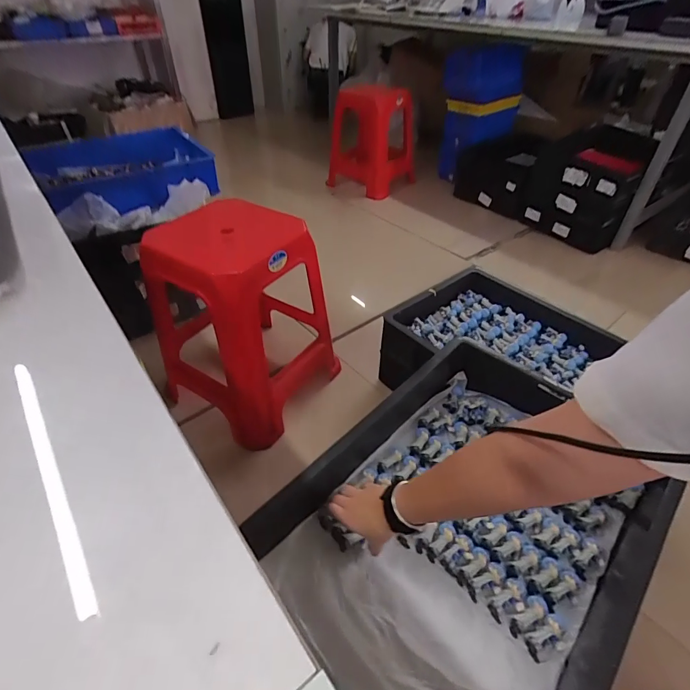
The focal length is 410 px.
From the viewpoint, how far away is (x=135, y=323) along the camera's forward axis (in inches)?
48.46

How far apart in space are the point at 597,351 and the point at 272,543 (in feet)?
3.00

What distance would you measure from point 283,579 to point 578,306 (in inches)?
60.38

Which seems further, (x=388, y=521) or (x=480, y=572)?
(x=480, y=572)

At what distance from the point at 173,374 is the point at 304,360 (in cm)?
33.0

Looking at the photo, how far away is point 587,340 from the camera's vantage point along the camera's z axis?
3.460 ft

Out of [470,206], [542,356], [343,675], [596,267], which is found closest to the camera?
[343,675]

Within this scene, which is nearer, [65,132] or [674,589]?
[674,589]

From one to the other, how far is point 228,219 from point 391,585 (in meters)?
0.78

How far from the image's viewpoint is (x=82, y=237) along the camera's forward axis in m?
1.06

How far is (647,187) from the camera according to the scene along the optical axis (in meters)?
1.63

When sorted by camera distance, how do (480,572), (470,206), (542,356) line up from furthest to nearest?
(470,206)
(542,356)
(480,572)

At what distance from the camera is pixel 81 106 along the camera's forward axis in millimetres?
2218

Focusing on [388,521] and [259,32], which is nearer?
[388,521]

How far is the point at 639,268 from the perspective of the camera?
1649 mm

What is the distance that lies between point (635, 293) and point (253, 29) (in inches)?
69.49

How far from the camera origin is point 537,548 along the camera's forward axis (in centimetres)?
61.4

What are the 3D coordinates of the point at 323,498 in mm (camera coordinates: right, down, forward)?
(-34, 238, 632)

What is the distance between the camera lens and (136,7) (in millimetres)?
1851

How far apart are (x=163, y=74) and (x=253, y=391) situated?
7.144ft

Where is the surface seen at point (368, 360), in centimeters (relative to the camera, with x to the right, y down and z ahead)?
(8.4, 5.5, 143.0)

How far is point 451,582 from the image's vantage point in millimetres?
600

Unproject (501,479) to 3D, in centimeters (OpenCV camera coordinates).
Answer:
(15.0, 12.9, 39.2)
